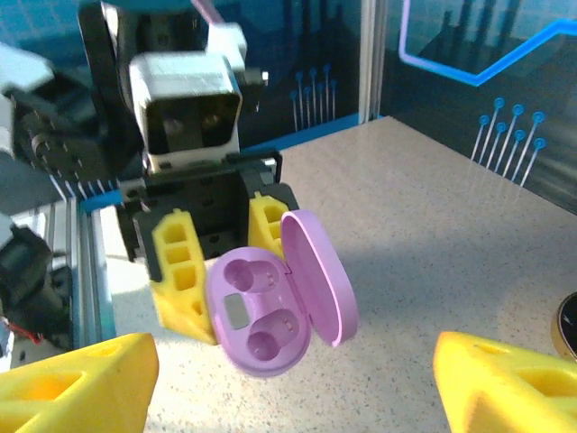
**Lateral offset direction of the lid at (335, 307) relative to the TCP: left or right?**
The answer is right.

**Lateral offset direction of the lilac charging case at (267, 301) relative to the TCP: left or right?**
The answer is left.

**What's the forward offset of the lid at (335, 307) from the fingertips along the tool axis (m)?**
About 0.043m along the axis.

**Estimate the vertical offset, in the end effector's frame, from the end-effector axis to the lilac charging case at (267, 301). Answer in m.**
It's 0.029m down.

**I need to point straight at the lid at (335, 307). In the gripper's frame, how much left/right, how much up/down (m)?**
Move the gripper 0.017m right and 0.021m down.

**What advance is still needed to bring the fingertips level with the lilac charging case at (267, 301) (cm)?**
Close to 5.5cm.

